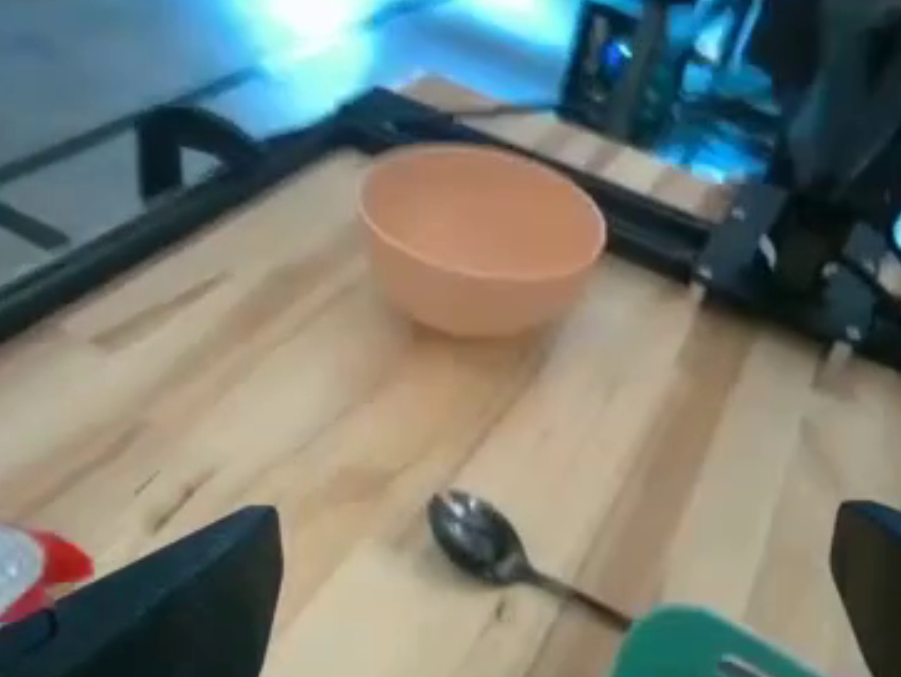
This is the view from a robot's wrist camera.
Across, is the peach bowl bigger than 6.2 cm? Yes
